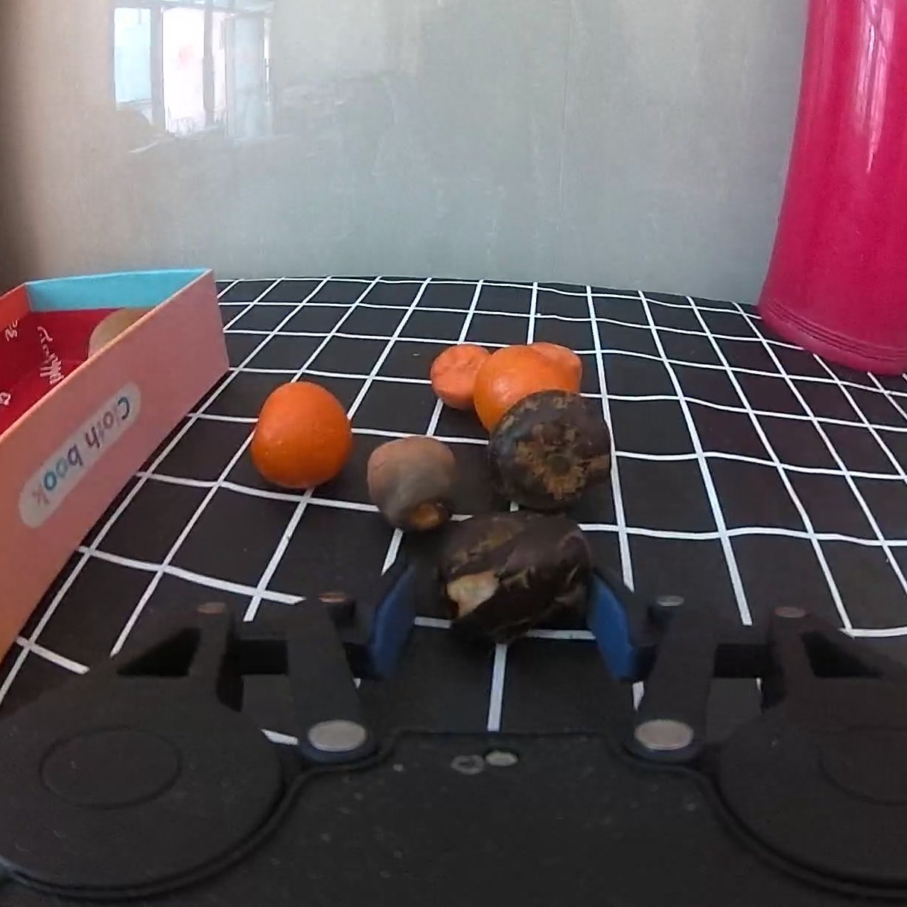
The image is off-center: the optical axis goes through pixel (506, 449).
Query: What is the position of the tall pink thermos jug expressed in the camera frame? Axes: x right, y down, z forward. Answer in mm.
Result: [240, -175, 263]
